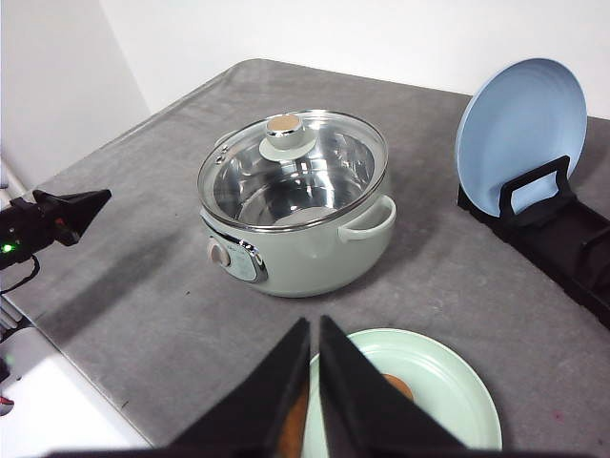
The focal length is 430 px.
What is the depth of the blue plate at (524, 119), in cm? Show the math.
True size ≈ 19.3 cm
Edges: (457, 167), (582, 95)
Apparent size = √((582 - 457)² + (167 - 95)²) = 144 px
Distance = focal length · true size / apparent size = 430 · 19.3 / 144 = 57.6 cm
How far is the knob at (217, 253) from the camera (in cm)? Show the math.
True size ≈ 3.5 cm
Edges: (207, 243), (228, 264)
Apparent size = √((228 - 207)² + (264 - 243)²) = 30 px
Distance = focal length · true size / apparent size = 430 · 3.5 / 30 = 50.2 cm
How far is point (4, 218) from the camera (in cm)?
47.9
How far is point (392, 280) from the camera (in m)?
0.557
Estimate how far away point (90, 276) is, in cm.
64.9
